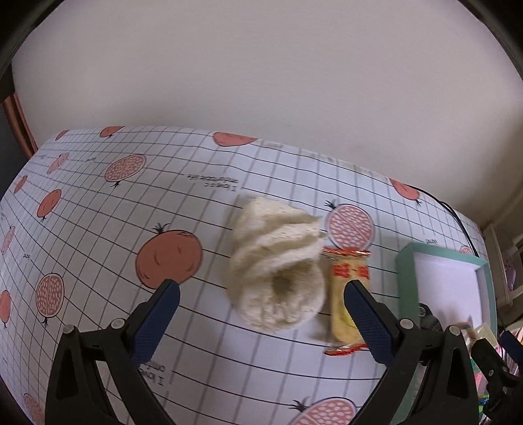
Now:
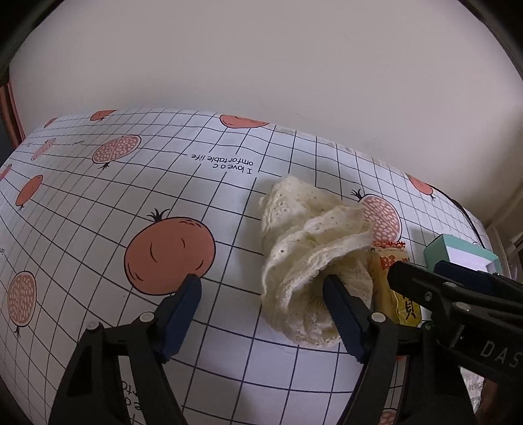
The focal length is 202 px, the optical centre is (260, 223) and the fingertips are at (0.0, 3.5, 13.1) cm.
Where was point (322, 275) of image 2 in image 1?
[275, 278]
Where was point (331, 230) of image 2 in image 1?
[282, 243]
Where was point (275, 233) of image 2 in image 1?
[239, 245]
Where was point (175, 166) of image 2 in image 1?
[173, 186]
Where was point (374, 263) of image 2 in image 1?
[331, 269]
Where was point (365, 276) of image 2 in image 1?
[317, 280]
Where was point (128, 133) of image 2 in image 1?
[135, 152]
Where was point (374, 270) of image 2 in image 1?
[330, 275]
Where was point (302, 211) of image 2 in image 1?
[261, 227]
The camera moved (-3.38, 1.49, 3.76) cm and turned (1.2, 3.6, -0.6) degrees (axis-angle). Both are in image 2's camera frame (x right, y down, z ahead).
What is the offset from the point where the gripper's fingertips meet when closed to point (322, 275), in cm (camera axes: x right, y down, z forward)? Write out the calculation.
Match in image 1: (275, 278)
Lens distortion: small
Corrected for the turn = (275, 278) rotated by (-1.2, -3.6, 0.6) degrees = (262, 283)
Parallax in x = 262 - 322 = -60 px
Pixels from centre = 262 - 260 = 2 px
Depth = (focal length * move right - pixels from centre * move ahead) / parallax = (202 * (-3.38) - 2 * 3.76) / (-60) = (-682.76 - 7.52) / (-60) = -690.28 / (-60) = 11.5 cm
Right of the camera: about 3.7 cm
Down from the camera: about 3.1 cm
Offset = (right, down, depth) - fingertips = (3.7, 3.1, 11.5) - (0.0, 3.5, 13.1) = (3.7, -0.4, -1.6) cm
Between the fingers? maybe
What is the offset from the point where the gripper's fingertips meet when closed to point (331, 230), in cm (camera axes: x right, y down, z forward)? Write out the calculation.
Match in image 1: (282, 243)
Lens distortion: small
Corrected for the turn = (282, 243) rotated by (-1.2, -3.6, 0.6) degrees = (269, 247)
Parallax in x = 269 - 331 = -62 px
Pixels from centre = 269 - 260 = 9 px
Depth = (focal length * move right - pixels from centre * move ahead) / parallax = (202 * (-3.38) - 9 * 3.76) / (-62) = (-682.76 - 33.84) / (-62) = -716.6 / (-62) = 11.6 cm
Right of the camera: about 4.2 cm
Down from the camera: about 0.5 cm
Offset = (right, down, depth) - fingertips = (4.2, 0.5, 11.6) - (0.0, 3.5, 13.1) = (4.2, -3.0, -1.5) cm
Between the fingers? no
